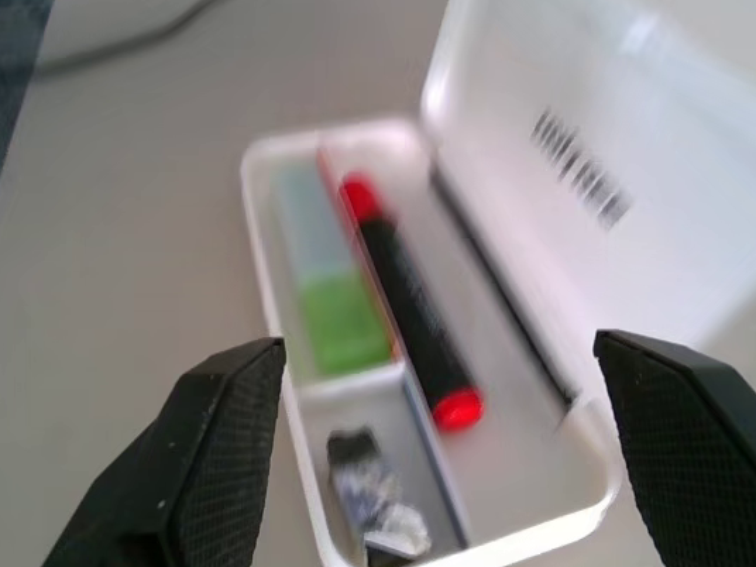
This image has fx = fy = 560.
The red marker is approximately 0.015m in width.
